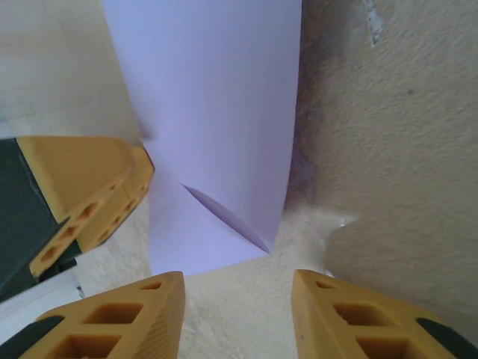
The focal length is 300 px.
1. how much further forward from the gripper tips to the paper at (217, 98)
Close to 34 mm.
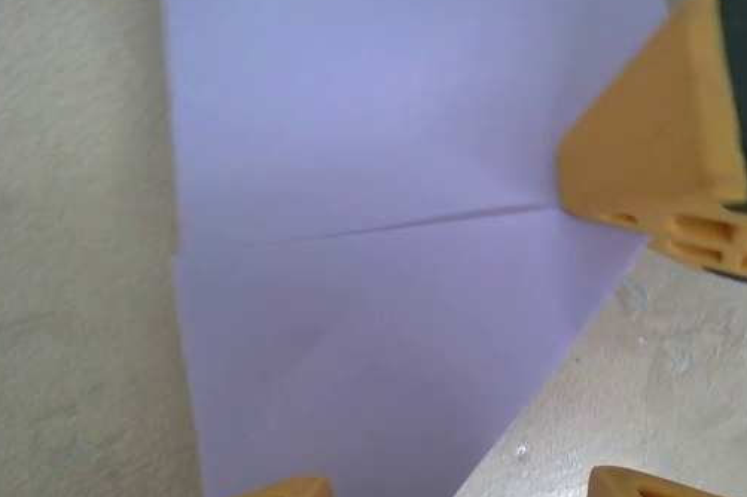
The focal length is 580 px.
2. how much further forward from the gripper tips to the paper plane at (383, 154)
Close to 50 mm.
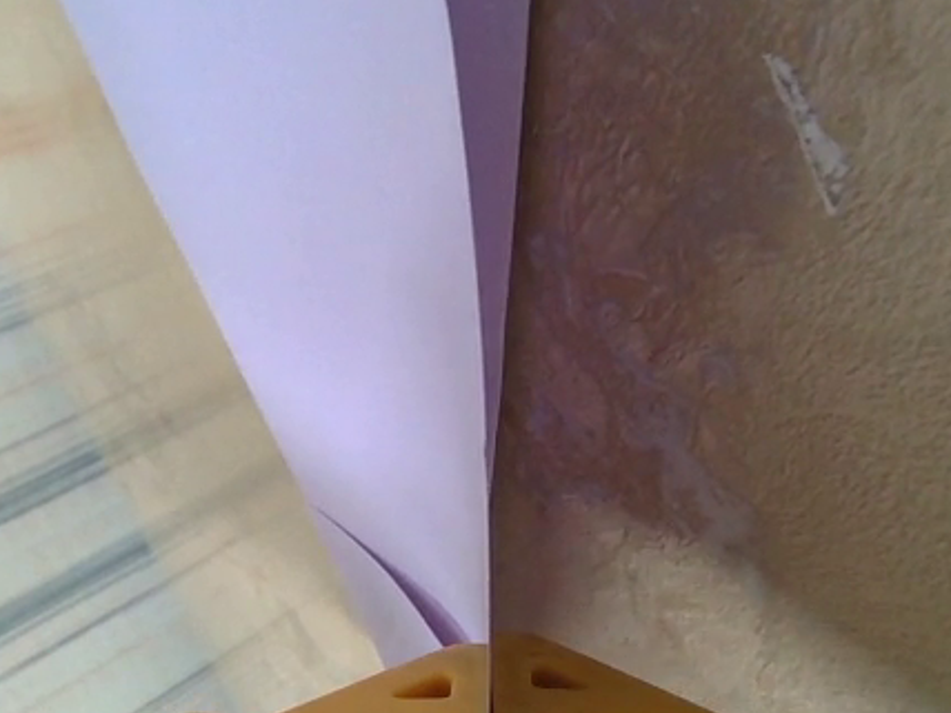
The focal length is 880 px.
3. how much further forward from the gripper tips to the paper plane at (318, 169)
Close to 46 mm.
